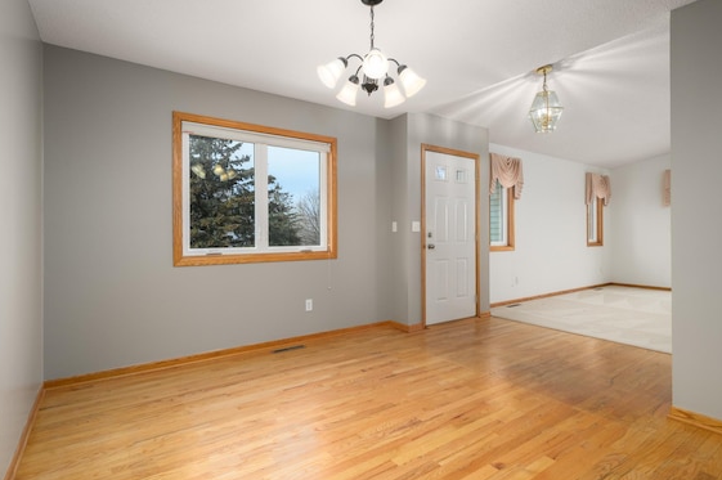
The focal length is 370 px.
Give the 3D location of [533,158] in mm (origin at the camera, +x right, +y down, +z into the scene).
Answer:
(2963, -1406, 6564)

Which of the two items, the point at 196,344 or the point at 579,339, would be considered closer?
the point at 196,344

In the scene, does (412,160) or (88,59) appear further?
(412,160)

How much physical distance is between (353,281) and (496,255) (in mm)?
2702

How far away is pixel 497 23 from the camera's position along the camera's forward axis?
8.36ft

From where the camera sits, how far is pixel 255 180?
366cm

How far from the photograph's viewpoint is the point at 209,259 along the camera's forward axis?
11.0 ft

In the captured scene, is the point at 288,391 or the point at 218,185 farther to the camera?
the point at 218,185

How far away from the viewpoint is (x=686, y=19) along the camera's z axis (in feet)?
7.71

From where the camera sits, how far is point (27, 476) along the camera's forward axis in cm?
174

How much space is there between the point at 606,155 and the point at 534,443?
6.75m

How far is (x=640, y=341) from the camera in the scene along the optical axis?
159 inches

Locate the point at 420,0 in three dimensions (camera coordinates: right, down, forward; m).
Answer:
(0.35, -1.46, 2.26)

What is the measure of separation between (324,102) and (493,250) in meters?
3.48

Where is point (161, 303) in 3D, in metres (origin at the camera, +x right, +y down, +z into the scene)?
(-1.70, 0.53, 3.12)

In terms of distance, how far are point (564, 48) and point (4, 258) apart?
3.77 metres

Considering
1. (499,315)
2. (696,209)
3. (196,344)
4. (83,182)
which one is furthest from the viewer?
(499,315)

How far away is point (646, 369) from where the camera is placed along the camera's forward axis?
323cm

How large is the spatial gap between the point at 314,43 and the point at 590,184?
22.9 feet

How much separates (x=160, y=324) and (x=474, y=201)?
3.93 metres

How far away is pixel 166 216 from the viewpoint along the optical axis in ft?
10.3

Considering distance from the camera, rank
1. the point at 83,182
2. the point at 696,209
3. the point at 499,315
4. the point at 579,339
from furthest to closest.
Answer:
the point at 499,315 > the point at 579,339 > the point at 83,182 > the point at 696,209

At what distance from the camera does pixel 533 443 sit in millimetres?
2100
